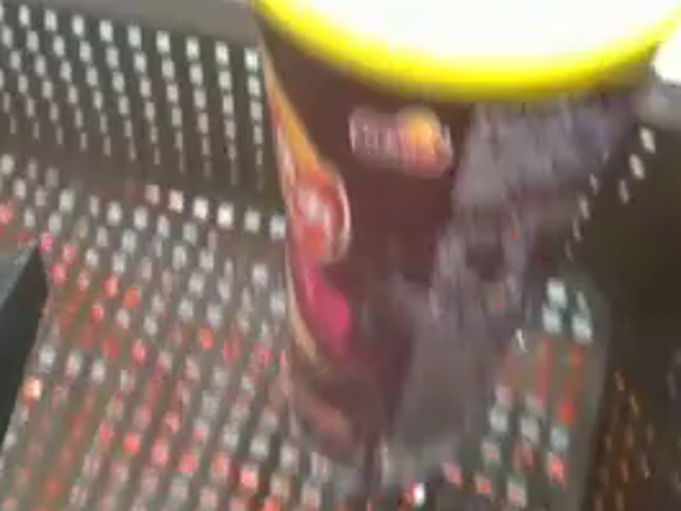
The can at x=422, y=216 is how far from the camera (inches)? 5.1 in
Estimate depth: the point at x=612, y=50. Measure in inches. 4.2 in
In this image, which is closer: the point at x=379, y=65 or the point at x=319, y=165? the point at x=379, y=65
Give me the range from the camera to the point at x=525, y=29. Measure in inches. 4.2 in
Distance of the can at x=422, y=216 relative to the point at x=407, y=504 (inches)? 6.8 in
